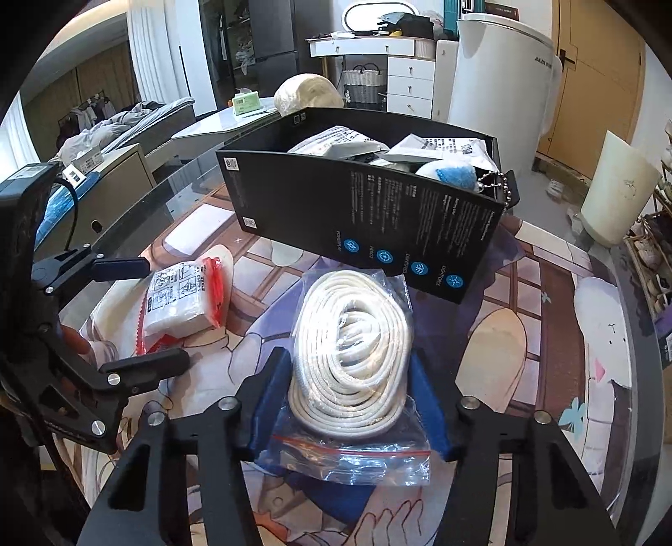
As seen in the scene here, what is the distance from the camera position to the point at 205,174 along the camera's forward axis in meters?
0.297

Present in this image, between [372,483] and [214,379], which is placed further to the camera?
[214,379]

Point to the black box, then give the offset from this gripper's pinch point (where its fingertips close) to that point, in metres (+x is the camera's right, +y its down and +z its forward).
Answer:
(366, 219), offset (0.008, -0.075, 0.005)

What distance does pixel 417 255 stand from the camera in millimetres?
137

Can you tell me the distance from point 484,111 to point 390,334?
0.318 meters

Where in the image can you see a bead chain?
(498, 181)

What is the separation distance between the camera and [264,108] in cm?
91.5

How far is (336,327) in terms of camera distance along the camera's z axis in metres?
0.111

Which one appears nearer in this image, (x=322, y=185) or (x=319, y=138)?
(x=322, y=185)

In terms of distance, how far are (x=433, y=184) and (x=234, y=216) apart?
182mm

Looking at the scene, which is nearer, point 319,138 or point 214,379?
point 214,379

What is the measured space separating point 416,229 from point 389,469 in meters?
0.115

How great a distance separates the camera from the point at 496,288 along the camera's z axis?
0.157 meters

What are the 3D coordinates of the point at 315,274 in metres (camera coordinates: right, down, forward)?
(-0.021, -0.010, 0.163)

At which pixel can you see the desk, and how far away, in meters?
(546, 336), 0.132 meters

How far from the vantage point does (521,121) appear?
0.218 metres

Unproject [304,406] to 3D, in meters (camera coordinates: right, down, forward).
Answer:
(-0.018, 0.048, 0.099)

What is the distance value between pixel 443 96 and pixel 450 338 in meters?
1.909

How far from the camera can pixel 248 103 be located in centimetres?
86.7

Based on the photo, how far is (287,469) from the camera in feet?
0.316
